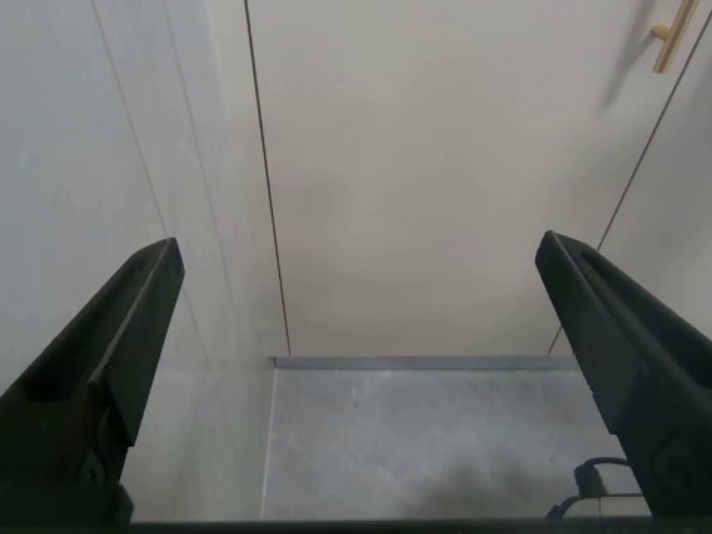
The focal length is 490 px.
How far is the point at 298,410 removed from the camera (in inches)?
30.74

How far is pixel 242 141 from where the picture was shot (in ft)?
1.620

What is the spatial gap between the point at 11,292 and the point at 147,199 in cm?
12.5

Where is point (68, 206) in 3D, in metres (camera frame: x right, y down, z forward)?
(-0.117, -0.025, 0.189)

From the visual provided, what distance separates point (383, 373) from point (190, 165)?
0.581m

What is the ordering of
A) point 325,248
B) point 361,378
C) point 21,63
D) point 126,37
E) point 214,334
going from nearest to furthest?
1. point 21,63
2. point 126,37
3. point 214,334
4. point 325,248
5. point 361,378

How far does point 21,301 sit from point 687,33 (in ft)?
1.810

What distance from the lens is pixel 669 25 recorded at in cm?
44.2

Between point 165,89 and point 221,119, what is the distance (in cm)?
15.7

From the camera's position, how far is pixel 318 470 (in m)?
0.711

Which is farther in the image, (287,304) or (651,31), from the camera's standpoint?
(287,304)

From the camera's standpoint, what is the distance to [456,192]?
1.758 feet

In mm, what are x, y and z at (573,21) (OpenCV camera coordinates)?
(187, -213, 429)

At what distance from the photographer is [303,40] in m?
0.426

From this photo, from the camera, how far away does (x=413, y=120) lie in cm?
47.8

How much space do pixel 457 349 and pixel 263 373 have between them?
296 millimetres

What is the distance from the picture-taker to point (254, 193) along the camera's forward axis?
0.539 meters

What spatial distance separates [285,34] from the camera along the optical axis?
0.422 meters

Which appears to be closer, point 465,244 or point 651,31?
point 651,31

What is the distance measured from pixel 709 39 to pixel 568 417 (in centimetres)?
56.8

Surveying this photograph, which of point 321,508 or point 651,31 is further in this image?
point 321,508

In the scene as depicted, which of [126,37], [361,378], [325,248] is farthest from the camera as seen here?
[361,378]

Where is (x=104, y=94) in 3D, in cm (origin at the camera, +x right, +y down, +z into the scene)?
(-11.8, -8.1, 21.9)
